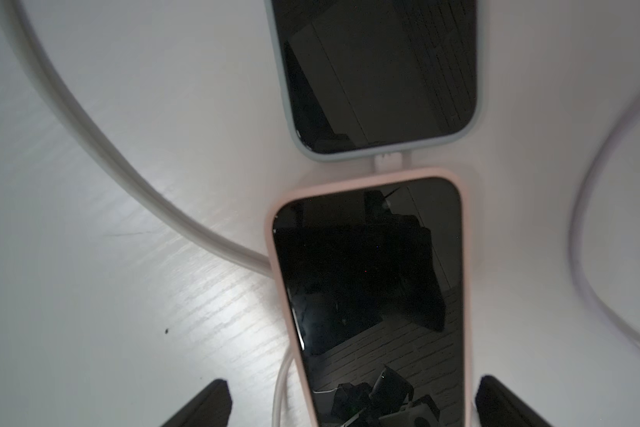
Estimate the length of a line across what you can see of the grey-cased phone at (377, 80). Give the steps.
Real size ≈ 7.5 cm
Edge pixels: (279, 80), (478, 80)
Size in pixels = 478 - 279 = 199 px
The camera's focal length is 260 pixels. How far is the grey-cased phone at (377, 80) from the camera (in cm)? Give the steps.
Depth = focal length · real size / size in pixels = 260 · 7.5 / 199 = 9.8 cm
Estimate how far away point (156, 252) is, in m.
0.113
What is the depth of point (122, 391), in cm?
12.7
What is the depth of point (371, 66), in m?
0.095
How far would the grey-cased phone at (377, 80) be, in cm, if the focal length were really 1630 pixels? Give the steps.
Depth = focal length · real size / size in pixels = 1630 · 7.5 / 199 = 61.4 cm
